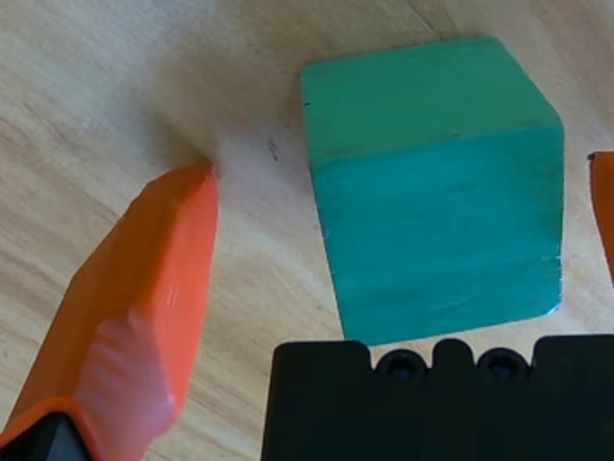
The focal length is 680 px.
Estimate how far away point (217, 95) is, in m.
0.139
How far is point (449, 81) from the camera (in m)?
0.122
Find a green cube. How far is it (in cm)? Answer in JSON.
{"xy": [434, 186], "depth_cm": 10.7}
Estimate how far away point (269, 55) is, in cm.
13.6
